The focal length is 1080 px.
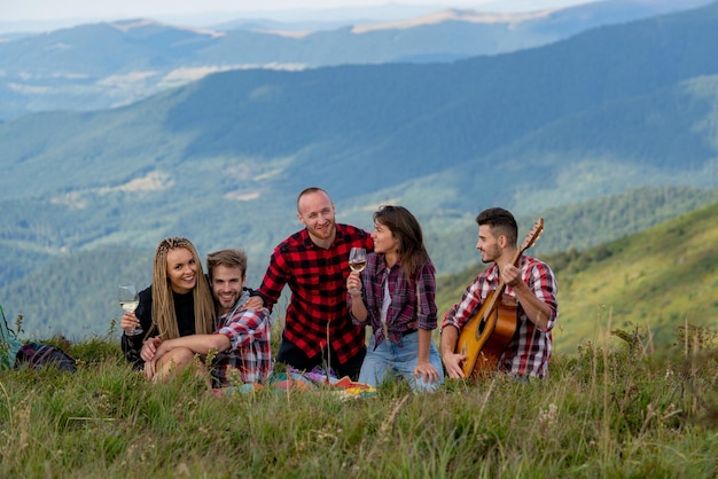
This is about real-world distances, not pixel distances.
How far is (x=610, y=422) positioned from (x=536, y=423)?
18.3 inches

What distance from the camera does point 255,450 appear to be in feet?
16.6

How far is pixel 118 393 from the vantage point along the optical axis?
615cm

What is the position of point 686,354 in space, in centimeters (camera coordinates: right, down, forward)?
(161, 57, 529)

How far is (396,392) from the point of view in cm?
666

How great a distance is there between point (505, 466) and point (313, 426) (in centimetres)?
120

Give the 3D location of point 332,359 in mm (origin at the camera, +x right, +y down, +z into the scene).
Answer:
(-238, 1057, 9500)

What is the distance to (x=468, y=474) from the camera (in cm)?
479

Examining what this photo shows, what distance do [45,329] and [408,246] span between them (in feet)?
15.4

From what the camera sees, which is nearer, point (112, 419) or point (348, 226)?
point (112, 419)

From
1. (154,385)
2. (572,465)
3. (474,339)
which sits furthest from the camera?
(474,339)

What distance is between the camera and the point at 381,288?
8.48 meters

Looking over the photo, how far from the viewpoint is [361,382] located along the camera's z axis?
8461 millimetres

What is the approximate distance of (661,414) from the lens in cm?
572

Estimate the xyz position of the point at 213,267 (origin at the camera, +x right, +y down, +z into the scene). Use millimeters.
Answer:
(-1068, 207, 7926)

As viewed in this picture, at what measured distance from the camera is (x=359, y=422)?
17.7 feet

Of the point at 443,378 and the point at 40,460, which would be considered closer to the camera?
the point at 40,460

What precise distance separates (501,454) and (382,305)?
3.72 m

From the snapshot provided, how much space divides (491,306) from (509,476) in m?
3.12

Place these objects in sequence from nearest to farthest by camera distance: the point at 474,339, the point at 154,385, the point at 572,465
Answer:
the point at 572,465
the point at 154,385
the point at 474,339

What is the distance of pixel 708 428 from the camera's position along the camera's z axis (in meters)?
5.33

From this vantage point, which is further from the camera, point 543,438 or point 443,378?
point 443,378

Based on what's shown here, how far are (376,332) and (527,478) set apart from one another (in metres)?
4.11
